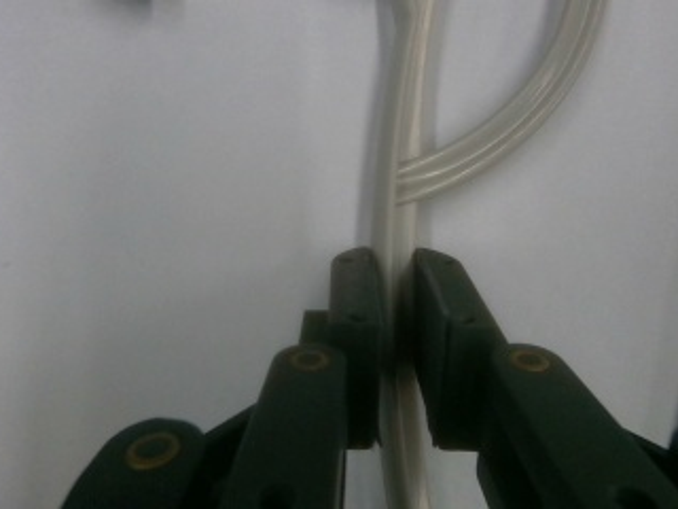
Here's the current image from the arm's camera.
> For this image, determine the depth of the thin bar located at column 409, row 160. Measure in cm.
9.4 cm
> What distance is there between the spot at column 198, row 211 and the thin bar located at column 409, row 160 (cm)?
5.6 cm
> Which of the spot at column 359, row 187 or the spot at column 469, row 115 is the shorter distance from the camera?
The spot at column 469, row 115
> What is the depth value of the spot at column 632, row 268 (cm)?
11.6 cm
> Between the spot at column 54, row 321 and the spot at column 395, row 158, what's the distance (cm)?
9.2 cm
